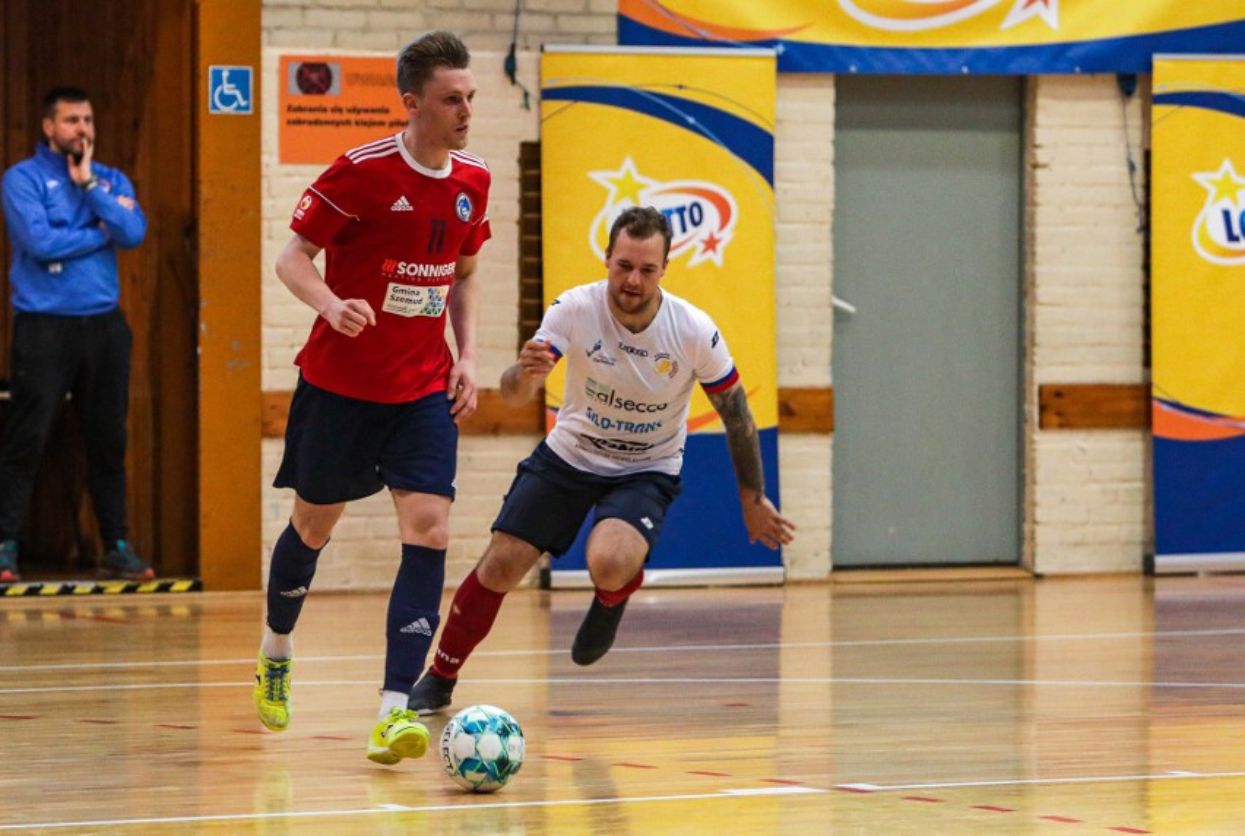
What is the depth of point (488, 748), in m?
8.961
